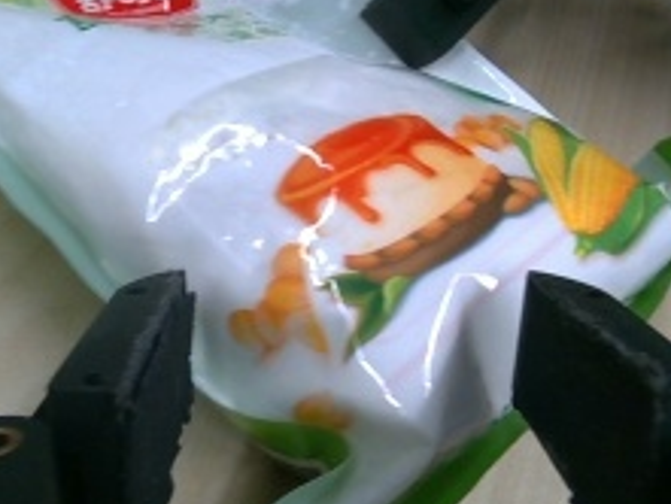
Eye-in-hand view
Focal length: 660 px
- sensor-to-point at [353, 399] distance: 102mm
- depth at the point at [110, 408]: 65mm
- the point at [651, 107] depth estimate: 217mm
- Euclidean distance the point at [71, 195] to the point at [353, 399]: 66mm
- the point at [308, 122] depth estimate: 128mm
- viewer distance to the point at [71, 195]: 122mm
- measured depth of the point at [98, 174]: 121mm
